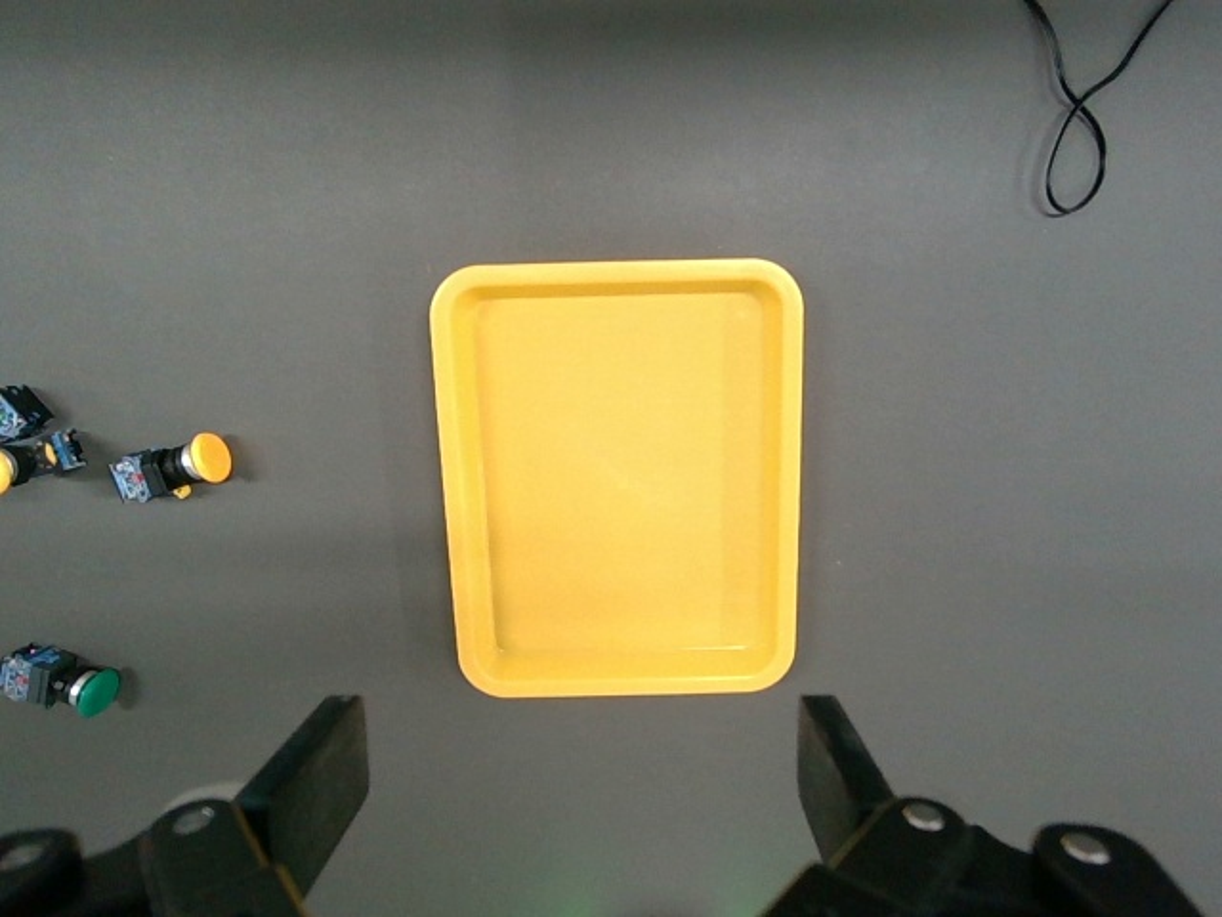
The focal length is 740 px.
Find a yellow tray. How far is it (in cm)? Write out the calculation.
Pixel: (621, 396)
Edges: (615, 262), (625, 694)
Apparent size = √((625 − 615)² + (694 − 262)²) = 432 px
Physical size ≈ 33.3 cm
Depth = focal length × physical size / apparent size = 740 × 33.3 / 432 = 57.0 cm
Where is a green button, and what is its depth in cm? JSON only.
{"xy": [100, 692], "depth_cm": 59.5}
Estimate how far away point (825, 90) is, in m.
0.518
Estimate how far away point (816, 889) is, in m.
0.084
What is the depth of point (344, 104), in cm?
52.5
